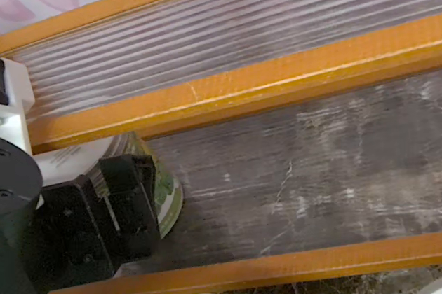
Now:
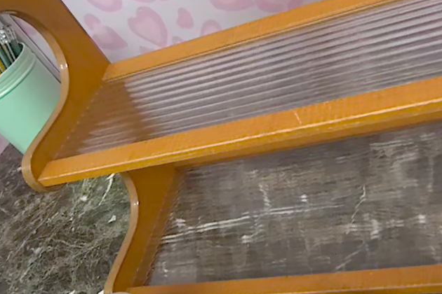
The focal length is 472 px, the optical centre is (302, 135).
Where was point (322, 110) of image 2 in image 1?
[221, 83]
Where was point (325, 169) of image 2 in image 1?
[249, 143]
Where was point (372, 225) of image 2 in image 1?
[299, 202]
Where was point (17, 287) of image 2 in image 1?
out of view
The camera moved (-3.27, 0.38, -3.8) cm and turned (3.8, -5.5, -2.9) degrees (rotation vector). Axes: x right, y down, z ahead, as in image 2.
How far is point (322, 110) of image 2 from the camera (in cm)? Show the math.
In image 1: (221, 83)
Lens distortion: small
Without the rotation = (221, 83) rotated by (-3.8, 5.5, 2.9) degrees = (269, 112)
Disparity in x = 269 - 322 = -53 px
Pixels from centre = 269 - 302 = -33 px
Depth = (focal length * move right - pixels from centre * move ahead) / disparity = (472 * (-3.27) - (-33) * (-3.8)) / (-53) = (-1543.44 - 125.4) / (-53) = -1668.84 / (-53) = 31.5 cm
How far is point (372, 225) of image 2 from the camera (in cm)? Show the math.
In image 1: (299, 202)
Lens distortion: small, but non-square pixels can throw off triangulation
Depth by eye ≈ 43.8 cm
